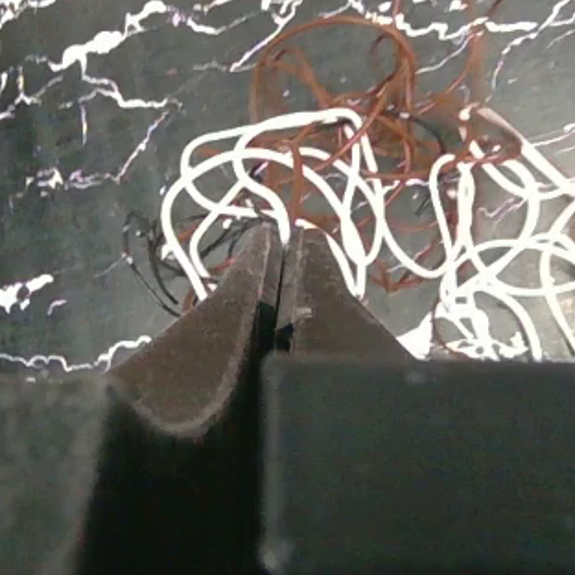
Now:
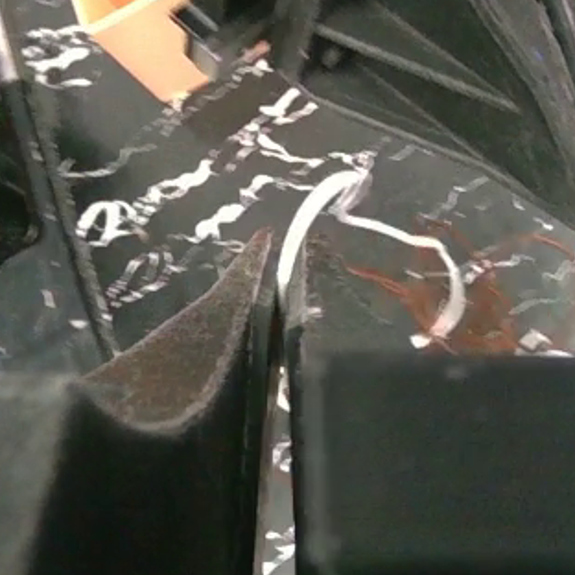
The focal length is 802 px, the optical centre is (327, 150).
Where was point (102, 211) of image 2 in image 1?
out of view
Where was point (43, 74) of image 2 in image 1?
out of view
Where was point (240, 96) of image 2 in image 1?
out of view
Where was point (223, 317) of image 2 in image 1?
on the gripper
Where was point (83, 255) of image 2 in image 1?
out of view
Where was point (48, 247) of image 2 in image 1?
out of view
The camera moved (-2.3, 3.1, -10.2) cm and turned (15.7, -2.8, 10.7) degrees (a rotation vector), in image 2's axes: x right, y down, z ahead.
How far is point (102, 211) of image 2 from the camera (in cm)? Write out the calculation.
Match in image 1: out of view, so can't triangulate
Depth ~ 48.3 cm
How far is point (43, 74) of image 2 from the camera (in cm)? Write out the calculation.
Match in image 1: out of view, so can't triangulate
Depth ~ 53.9 cm
